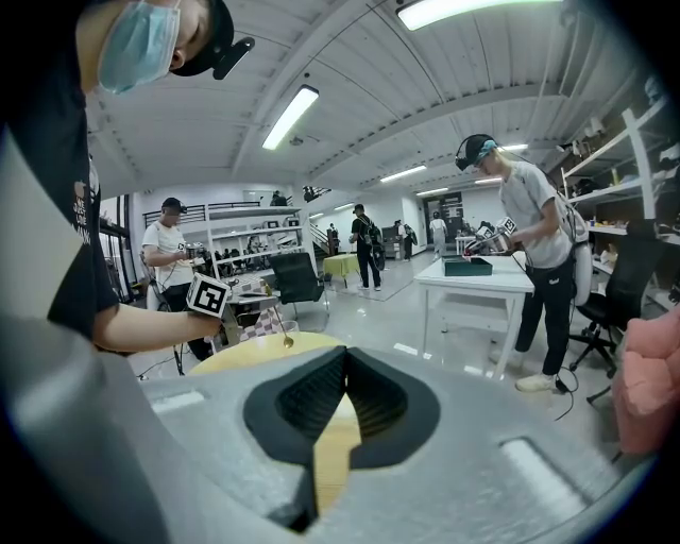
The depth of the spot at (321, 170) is 3.68 m.
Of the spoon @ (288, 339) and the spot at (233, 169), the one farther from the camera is the spot at (233, 169).
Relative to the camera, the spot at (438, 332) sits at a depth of 1.54 m.
